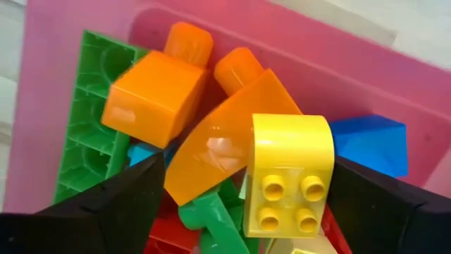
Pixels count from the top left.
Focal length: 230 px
- If the orange block at x=158, y=92 rolls and bumps the yellow block at x=289, y=173, does the yellow block at x=289, y=173 get pushed right or left as the camera sees it? Return JSON.
- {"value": "right"}
- Which way would a fan aimed from the orange block at x=158, y=92 at the yellow block at x=289, y=173 push the air, left or right as seen by the camera? Return JSON.
- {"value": "right"}
- If you swept your eyes down from the top edge of the picture, which of the orange block at x=158, y=92 or the yellow block at x=289, y=173 would you come to first? Return JSON.
- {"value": "the orange block"}
